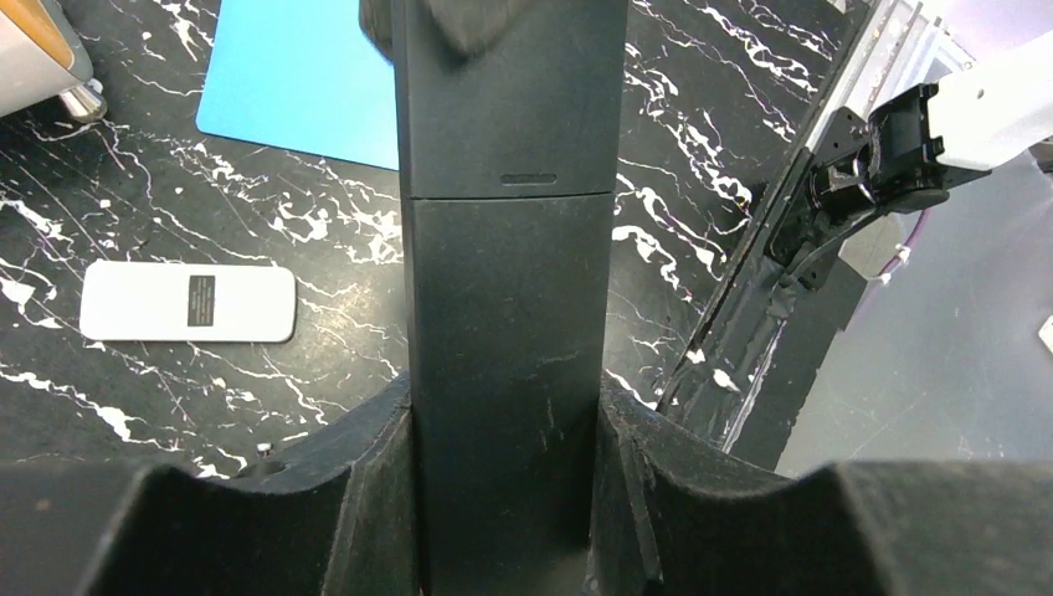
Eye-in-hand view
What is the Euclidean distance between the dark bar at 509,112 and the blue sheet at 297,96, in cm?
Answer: 39.7 centimeters.
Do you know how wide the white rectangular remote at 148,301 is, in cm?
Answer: 5.3 centimeters.
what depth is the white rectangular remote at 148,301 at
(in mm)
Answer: 365 millimeters.
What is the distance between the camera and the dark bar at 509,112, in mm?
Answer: 93 millimeters.
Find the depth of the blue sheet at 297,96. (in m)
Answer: 0.425 meters.
